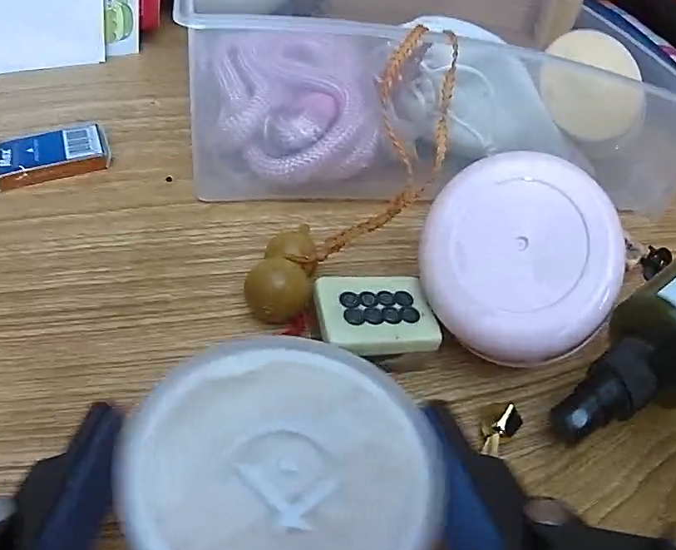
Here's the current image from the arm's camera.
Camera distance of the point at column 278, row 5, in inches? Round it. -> 11
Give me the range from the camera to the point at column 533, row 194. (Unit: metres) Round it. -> 0.14
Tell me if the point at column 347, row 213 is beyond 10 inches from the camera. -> no
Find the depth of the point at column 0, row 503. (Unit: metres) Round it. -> 0.07
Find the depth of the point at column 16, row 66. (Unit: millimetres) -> 235
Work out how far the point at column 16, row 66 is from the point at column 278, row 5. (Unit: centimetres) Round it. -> 16
